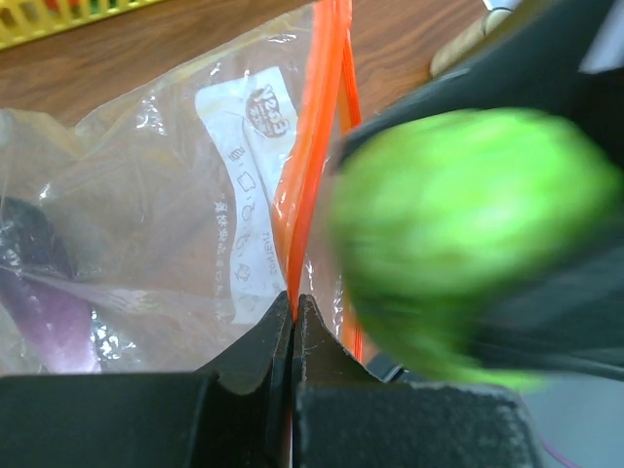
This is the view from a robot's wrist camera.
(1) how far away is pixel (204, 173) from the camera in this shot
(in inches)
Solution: 12.6in.
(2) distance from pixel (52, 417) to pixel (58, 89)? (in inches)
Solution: 13.7in.
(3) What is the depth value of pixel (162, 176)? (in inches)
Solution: 12.4in.
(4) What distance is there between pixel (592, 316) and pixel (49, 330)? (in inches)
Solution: 13.2in.
